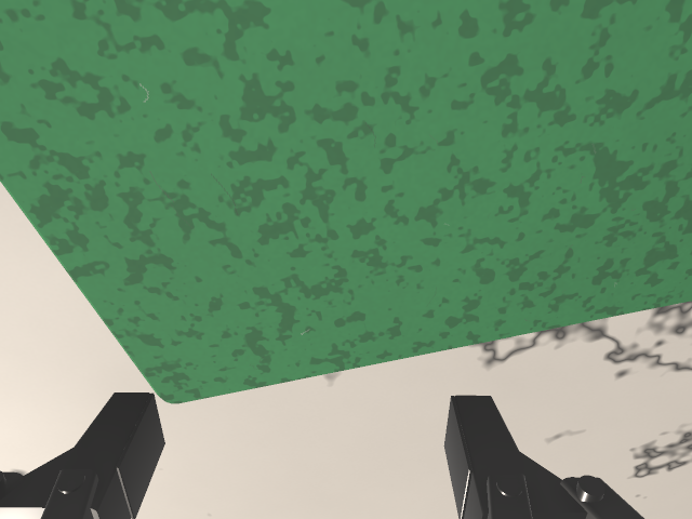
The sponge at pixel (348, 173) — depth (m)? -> 0.059
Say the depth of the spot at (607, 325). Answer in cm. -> 13.2
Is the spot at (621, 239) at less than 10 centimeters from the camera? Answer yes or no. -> Yes
